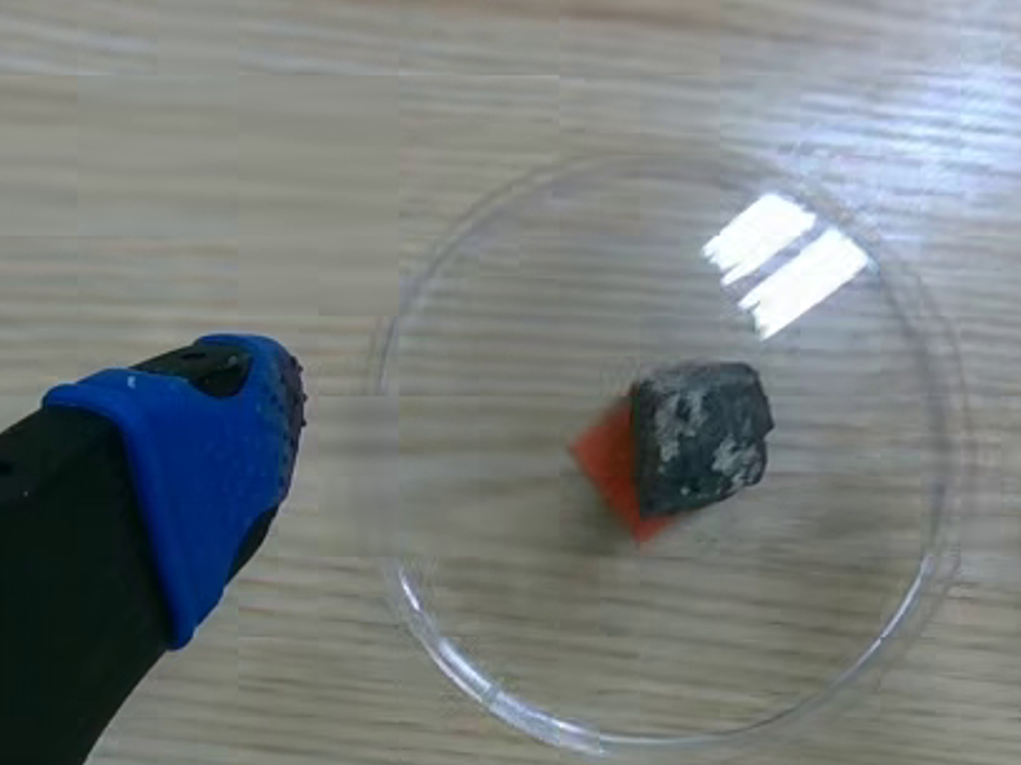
gripper aperture needed for the petri dish seen at (706, 638)? 9.7 cm
Verify: width of the small dark grey mineral chunk seen at (701, 417) > 3 cm? Write 1 for yes and 0 for no. 0
